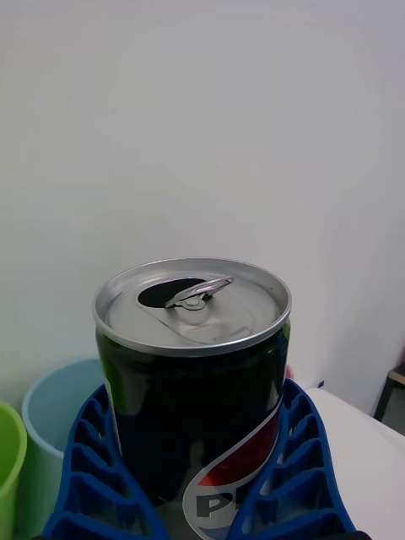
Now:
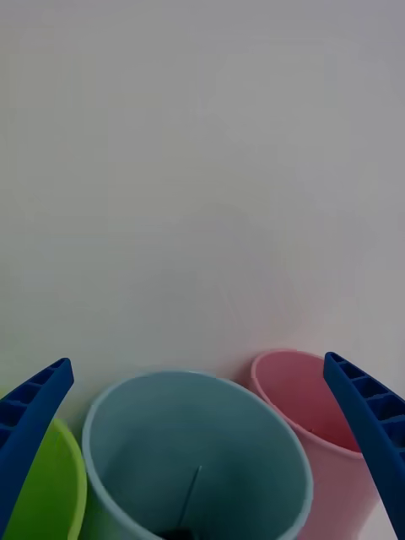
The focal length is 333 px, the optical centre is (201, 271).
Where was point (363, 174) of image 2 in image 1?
[244, 186]
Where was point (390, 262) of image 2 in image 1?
[282, 252]
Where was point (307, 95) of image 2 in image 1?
[186, 132]
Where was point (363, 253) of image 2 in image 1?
[257, 247]
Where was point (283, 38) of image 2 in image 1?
[160, 94]
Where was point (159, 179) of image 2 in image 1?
[75, 204]
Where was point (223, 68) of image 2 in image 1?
[116, 120]
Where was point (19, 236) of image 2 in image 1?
out of view
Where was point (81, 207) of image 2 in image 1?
[14, 230]
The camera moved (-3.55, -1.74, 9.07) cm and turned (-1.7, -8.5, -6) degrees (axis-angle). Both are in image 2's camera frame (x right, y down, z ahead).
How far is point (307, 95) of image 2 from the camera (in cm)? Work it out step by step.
Match in image 1: (186, 132)
Lens distortion: small
Without the rotation = (186, 132) rotated by (1.7, 8.5, 6) degrees = (251, 121)
Shift in x = 251 - 307 = -56 px
Pixels from centre = 251 - 201 = 50 px
Depth = (focal length × move right - pixels from centre × move ahead) / shift = (333 × (-3.55) - 50 × 9.07) / (-56) = (-1182.15 - 453.5) / (-56) = -1635.65 / (-56) = 29.2 cm
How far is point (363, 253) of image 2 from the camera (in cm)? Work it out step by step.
Match in image 1: (257, 247)
Lens distortion: small
Without the rotation = (257, 247) rotated by (1.7, 8.5, 6) degrees = (312, 245)
Shift in x = 312 - 363 = -51 px
Pixels from centre = 312 - 201 = 111 px
Depth = (focal length × move right - pixels from centre × move ahead) / shift = (333 × (-3.55) - 111 × 9.07) / (-51) = (-1182.15 - 1006.77) / (-51) = -2188.92 / (-51) = 42.9 cm
